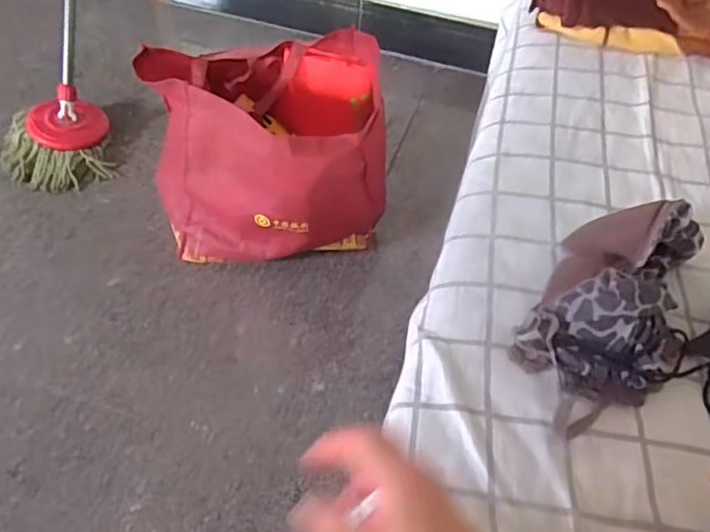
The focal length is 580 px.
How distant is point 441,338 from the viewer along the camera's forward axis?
0.557m

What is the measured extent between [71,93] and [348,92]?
2.213 feet

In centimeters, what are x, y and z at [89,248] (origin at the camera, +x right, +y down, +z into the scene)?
(-52.0, -3.4, 114.2)

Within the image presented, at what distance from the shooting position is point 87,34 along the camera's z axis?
1.650 m

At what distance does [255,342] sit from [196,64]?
20.22 inches

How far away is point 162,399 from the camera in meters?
0.941

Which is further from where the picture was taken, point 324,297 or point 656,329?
point 324,297

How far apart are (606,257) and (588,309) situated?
8.6cm

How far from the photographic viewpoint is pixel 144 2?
195.7 cm

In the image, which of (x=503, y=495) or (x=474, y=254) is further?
(x=474, y=254)

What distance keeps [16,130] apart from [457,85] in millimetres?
1138

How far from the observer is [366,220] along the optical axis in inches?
42.91

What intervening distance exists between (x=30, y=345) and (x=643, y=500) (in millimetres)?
954

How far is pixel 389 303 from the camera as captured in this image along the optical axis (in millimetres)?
1077

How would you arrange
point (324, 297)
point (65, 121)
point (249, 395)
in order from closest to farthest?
point (249, 395), point (324, 297), point (65, 121)

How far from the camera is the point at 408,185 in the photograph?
1.337 metres

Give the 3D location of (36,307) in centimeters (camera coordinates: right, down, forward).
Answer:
(-57.6, 7.5, 105.7)

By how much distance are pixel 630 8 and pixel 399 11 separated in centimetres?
89.0

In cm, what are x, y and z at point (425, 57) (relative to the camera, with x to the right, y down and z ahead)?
(20.6, -61.2, 171.7)

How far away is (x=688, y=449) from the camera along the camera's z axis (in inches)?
19.36

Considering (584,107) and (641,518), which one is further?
(584,107)

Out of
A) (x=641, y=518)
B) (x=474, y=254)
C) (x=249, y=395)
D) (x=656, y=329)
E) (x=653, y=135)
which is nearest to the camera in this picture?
(x=641, y=518)

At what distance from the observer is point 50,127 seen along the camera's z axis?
1308mm
